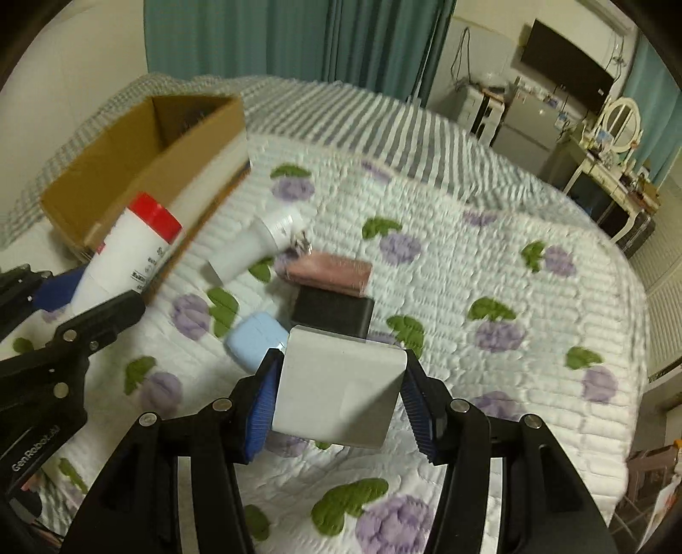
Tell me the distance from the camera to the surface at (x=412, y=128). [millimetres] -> 374
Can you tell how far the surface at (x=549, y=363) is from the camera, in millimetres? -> 169
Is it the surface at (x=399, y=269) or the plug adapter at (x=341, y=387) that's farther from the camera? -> surface at (x=399, y=269)
